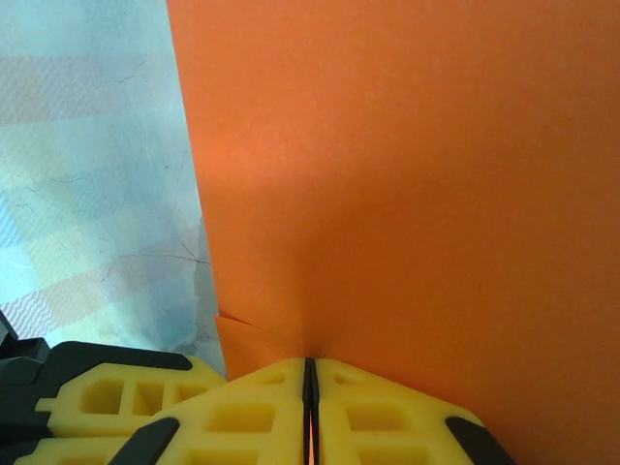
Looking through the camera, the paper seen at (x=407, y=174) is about 59 millimeters away.
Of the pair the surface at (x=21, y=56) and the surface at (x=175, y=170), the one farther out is the surface at (x=21, y=56).
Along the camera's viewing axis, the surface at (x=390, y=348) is 74 millimeters out.
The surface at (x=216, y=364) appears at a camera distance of 131 millimeters.
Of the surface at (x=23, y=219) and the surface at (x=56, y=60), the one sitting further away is the surface at (x=23, y=219).
